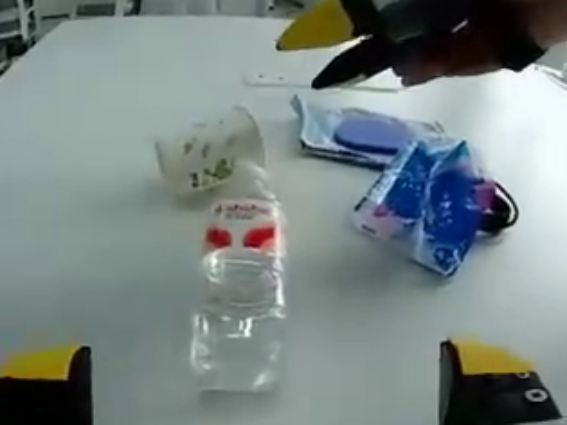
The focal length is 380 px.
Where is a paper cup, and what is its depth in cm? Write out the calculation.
Location: (200, 157)
Edge pixels: (163, 174), (258, 130)
Size in pixels = sqrt((258 - 163)^2 + (174 - 130)^2) = 105 px
Actual size: about 8.8 cm
Distance = focal length * actual size / size in pixels = 380 * 8.8 / 105 = 31.8 cm
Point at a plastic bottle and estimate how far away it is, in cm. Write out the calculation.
Location: (236, 348)
Edge pixels: (203, 274), (284, 280)
Size in pixels = sqrt((284 - 203)^2 + (280 - 274)^2) = 81 px
Actual size: about 4.6 cm
Distance = focal length * actual size / size in pixels = 380 * 4.6 / 81 = 21.6 cm
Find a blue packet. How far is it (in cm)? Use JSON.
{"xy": [420, 207], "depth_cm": 29.1}
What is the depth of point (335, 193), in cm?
36.6
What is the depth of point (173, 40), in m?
0.785
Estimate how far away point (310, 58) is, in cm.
75.6
